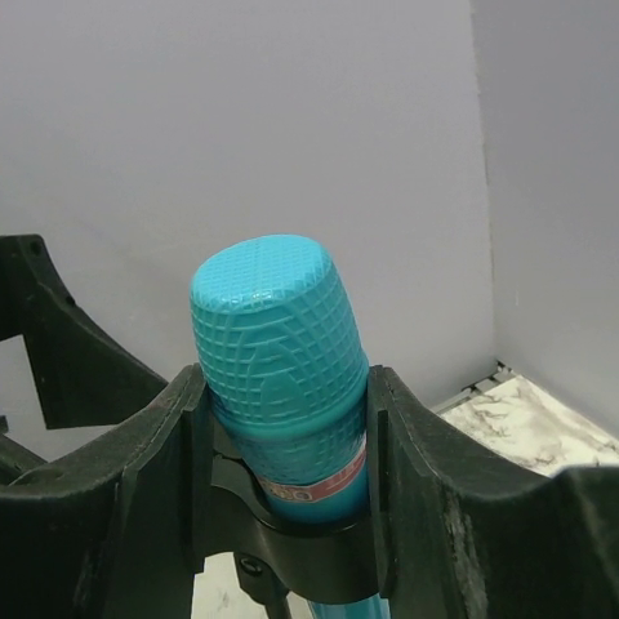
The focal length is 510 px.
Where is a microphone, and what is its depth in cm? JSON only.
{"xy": [284, 364], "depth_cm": 11.5}
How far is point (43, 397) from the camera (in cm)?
25.2
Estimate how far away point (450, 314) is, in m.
0.639
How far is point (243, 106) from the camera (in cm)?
44.3
